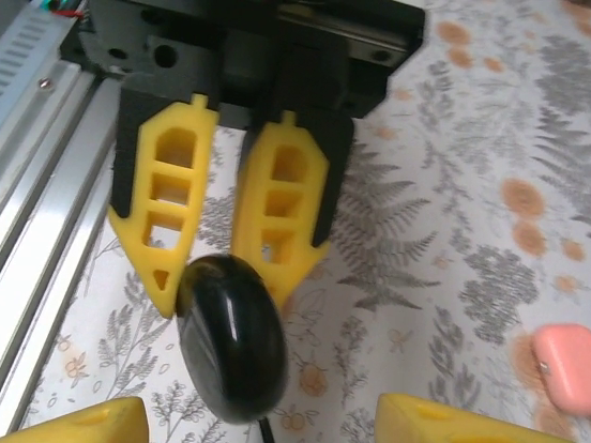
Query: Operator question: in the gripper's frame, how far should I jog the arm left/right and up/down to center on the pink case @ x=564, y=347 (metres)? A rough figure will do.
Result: 0.20 metres right and 0.10 metres down
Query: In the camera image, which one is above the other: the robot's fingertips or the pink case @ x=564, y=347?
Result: the pink case @ x=564, y=347
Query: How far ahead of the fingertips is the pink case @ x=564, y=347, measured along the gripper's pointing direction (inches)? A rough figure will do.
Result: 6 inches
